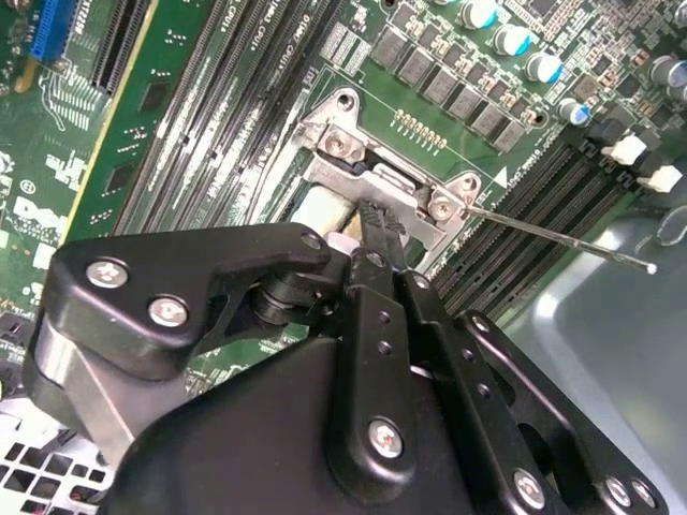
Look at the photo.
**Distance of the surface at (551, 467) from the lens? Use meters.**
0.092 m

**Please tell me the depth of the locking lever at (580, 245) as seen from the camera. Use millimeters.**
116 mm

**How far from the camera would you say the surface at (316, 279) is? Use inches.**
4.3 in

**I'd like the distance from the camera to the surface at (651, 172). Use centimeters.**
14.4 cm

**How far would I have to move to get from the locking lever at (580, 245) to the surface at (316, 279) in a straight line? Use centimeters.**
7.2 cm

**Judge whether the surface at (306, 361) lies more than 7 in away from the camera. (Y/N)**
N

